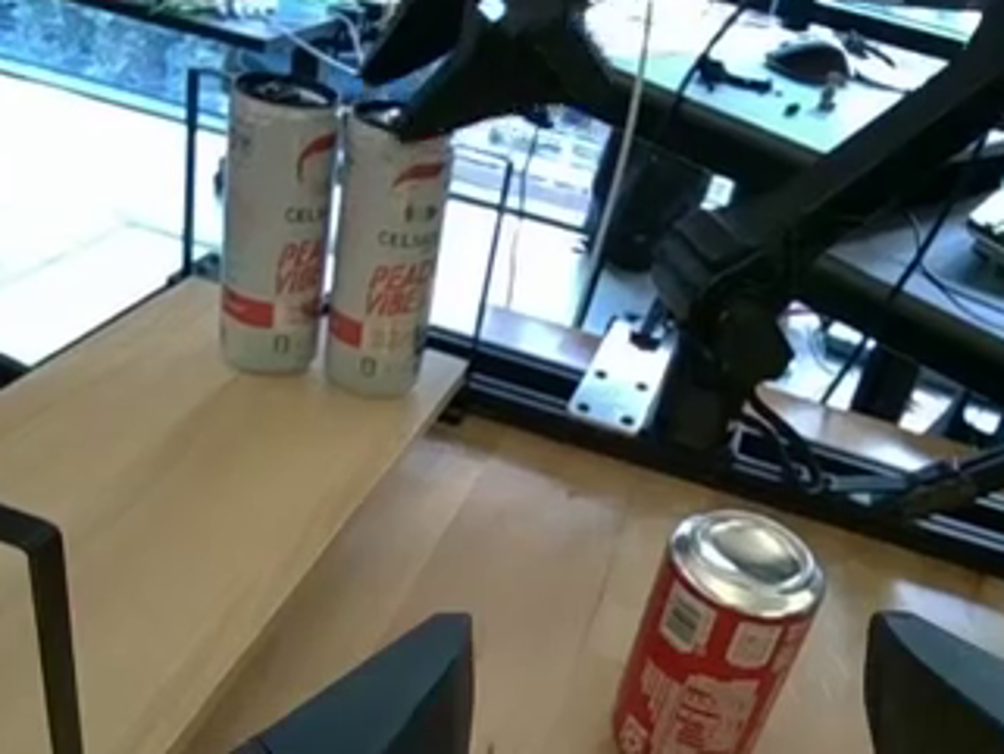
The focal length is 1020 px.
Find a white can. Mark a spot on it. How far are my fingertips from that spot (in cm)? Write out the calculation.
Where the fingertips would meet: pixel (665, 654), depth ≈ 11.0 cm
White can: pixel (283, 107), depth ≈ 51.2 cm
Forward = object depth − fingertip depth = 51.2 − 11.0 = 40.2 cm
Right of the fingertips ≈ -15.7 cm
Down from the fingertips ≈ -20.6 cm
Distance = √(forward² + right² + down²) = √(40.2² + (-15.7)² + (-20.6)²) = 47.8 cm
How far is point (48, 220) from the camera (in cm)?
282.4
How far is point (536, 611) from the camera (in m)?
0.538
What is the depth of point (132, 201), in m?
3.039
